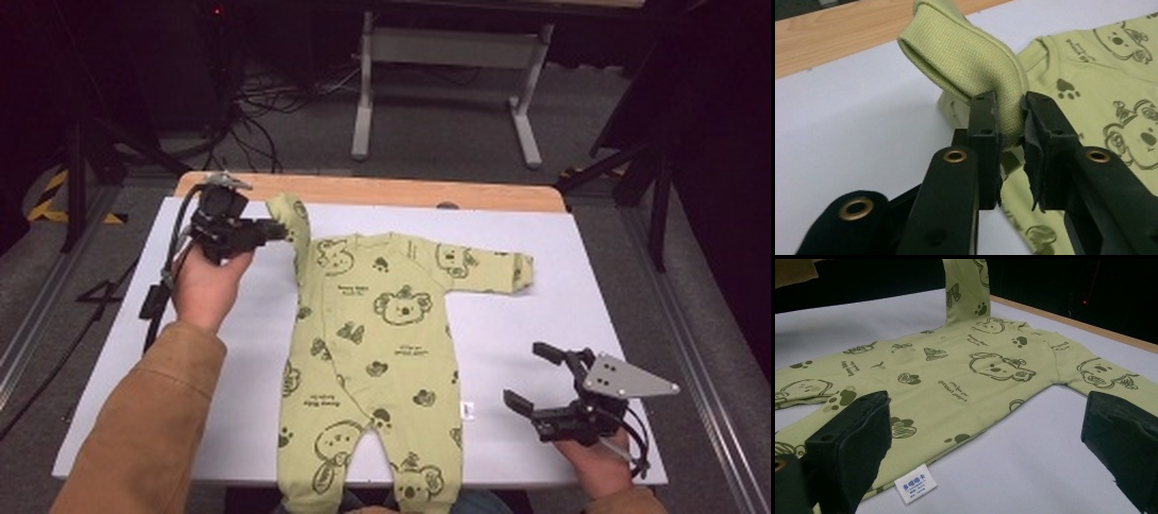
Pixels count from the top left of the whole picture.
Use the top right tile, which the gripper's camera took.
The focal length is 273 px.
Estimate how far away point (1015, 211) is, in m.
0.222
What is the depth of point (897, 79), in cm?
27.1
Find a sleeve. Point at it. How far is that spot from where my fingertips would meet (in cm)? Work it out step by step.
Where the fingertips would meet: pixel (1015, 131), depth ≈ 11.2 cm
Sleeve: pixel (968, 54), depth ≈ 10.5 cm
Ahead = object depth - fingertip depth = 10.5 - 11.2 = -0.7 cm
Right of the fingertips ≈ -1.9 cm
Down from the fingertips ≈ -3.0 cm
Straight-line distance = sqrt(ahead^2 + right^2 + down^2) = sqrt((-0.7)^2 + (-1.9)^2 + (-3.0)^2) = 3.6 cm
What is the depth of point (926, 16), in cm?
10.6
